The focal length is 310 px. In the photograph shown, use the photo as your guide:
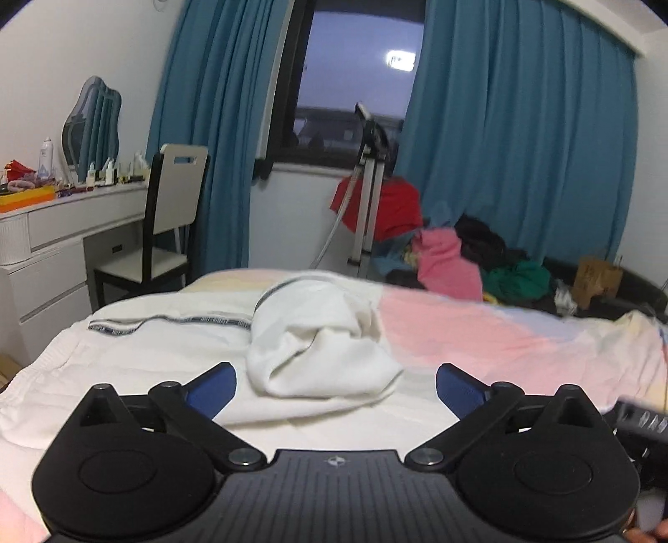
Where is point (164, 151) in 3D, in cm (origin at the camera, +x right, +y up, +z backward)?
(-68.9, 55.3, -103.9)

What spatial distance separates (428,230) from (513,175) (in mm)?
649

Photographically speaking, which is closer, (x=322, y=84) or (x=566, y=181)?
(x=566, y=181)

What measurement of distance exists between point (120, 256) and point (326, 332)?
162.7 centimetres

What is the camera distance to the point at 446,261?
1.42 meters

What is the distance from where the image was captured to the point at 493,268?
1.34 m

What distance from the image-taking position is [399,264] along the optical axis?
60.07 inches

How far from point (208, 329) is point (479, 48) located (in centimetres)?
196.5

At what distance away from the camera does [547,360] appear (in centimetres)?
45.5

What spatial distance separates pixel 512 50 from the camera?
49.41 inches

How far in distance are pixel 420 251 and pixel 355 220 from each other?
346mm

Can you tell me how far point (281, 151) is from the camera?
1.84m

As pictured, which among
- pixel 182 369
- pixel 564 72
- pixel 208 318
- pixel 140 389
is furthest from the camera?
pixel 564 72

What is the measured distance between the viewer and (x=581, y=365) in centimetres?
45.0

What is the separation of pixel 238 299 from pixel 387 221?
3.382 feet

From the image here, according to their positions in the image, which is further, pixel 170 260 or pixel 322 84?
pixel 322 84

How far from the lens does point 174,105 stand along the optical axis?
1648 mm

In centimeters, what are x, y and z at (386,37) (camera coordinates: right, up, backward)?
(31.9, 161.9, -152.8)

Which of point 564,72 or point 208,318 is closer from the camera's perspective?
point 208,318

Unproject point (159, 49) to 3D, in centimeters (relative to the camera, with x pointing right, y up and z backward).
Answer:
(-121.7, 164.7, -141.6)

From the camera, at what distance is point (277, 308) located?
37.8 centimetres

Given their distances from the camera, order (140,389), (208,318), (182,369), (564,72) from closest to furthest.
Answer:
(140,389), (182,369), (208,318), (564,72)

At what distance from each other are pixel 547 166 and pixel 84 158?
8.702ft
